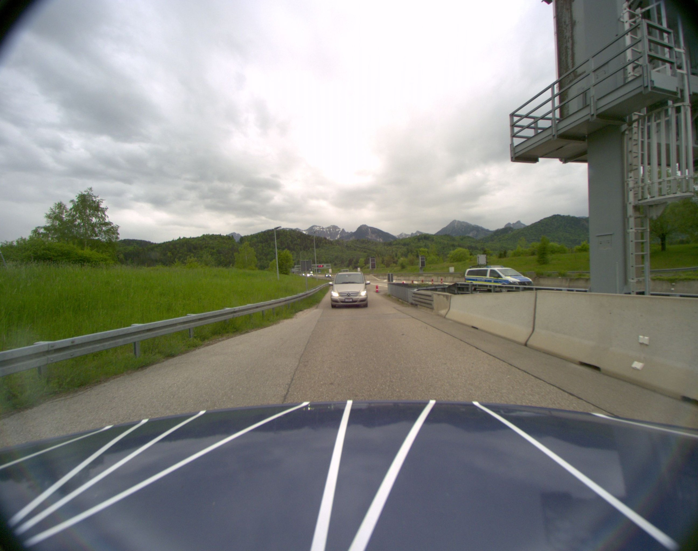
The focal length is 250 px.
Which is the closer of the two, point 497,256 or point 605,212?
point 605,212

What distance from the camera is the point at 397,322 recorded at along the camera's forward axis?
28.9 ft

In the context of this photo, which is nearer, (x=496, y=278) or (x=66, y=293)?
(x=66, y=293)

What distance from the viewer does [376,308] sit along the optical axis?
42.0 ft

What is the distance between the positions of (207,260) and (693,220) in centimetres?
6206

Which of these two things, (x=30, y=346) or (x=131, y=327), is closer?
(x=30, y=346)

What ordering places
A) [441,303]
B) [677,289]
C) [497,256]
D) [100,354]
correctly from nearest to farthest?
1. [100,354]
2. [441,303]
3. [677,289]
4. [497,256]

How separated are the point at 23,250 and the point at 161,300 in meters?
12.4

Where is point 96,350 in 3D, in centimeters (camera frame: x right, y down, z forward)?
(-409, 117, 395)

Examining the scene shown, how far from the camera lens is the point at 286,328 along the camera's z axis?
835cm

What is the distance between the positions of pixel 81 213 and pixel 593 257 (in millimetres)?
44337

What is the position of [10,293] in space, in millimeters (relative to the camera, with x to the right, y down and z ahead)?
(-8993, 396, 6492)

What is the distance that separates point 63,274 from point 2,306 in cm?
714

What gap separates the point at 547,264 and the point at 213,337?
183 ft

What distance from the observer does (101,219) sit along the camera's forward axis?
101 feet

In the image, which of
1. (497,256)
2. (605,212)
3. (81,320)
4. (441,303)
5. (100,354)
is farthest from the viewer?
(497,256)

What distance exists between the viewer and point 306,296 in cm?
1514

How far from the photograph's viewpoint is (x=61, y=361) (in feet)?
11.7

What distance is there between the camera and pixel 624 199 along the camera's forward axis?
18.0 ft

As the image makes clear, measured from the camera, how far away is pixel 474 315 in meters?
6.99

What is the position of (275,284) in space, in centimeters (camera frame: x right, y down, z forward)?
(-584, 52, 1909)

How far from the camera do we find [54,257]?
14.4 meters

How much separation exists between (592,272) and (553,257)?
5629 centimetres
